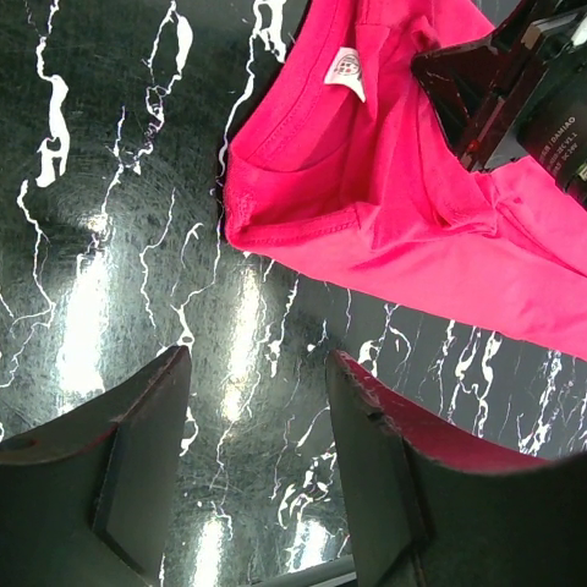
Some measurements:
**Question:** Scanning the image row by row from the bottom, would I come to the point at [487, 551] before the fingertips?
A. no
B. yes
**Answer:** B

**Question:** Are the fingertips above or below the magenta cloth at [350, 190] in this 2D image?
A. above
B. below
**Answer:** B

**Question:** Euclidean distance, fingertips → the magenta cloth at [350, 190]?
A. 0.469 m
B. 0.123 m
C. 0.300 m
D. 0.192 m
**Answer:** D

